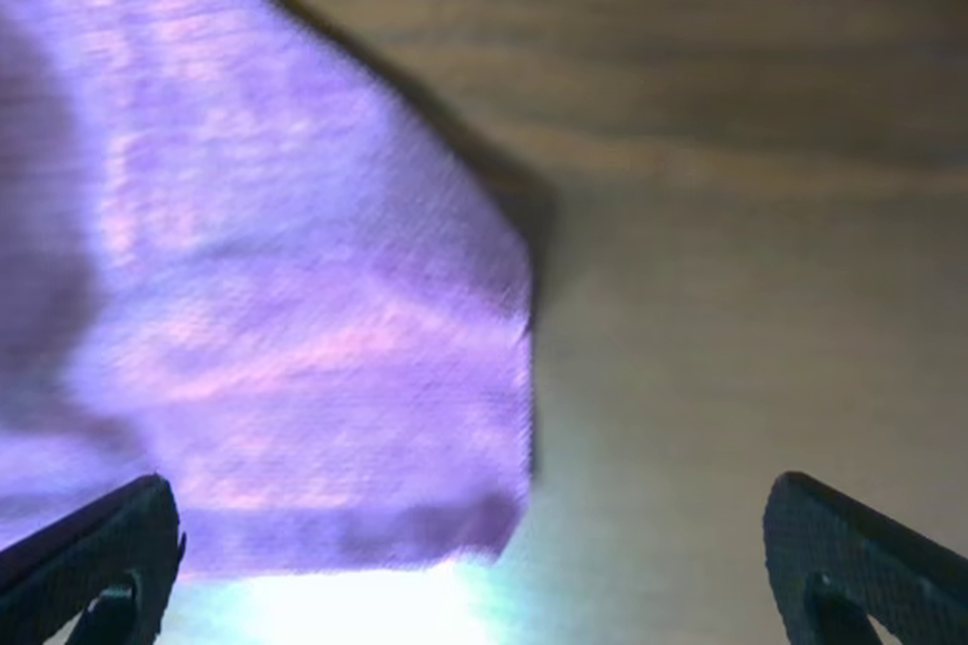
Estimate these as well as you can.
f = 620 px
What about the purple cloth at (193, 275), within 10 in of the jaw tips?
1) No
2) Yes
2
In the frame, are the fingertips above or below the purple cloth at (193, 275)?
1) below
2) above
1
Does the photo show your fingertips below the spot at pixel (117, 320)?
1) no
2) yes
2
